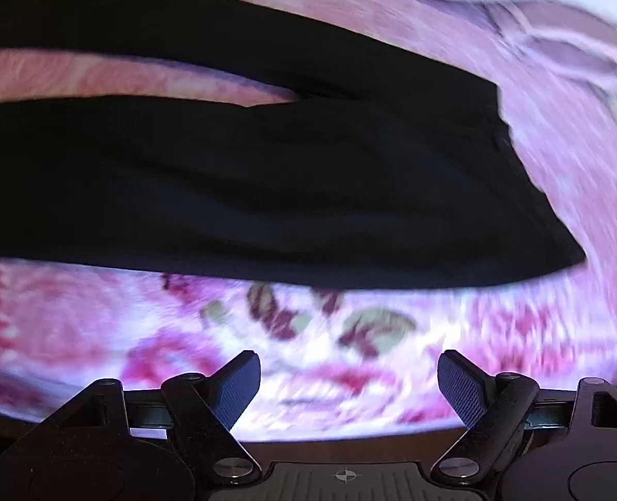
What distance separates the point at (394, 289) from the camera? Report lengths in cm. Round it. Approximately 33 centimetres
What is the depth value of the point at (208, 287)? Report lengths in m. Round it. Approximately 0.29 metres
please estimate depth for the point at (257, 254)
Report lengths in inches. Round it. Approximately 12 inches
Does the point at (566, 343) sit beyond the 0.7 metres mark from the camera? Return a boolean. False
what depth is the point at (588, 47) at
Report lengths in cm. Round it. Approximately 71 centimetres
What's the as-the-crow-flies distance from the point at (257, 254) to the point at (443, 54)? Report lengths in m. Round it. Approximately 0.56 metres
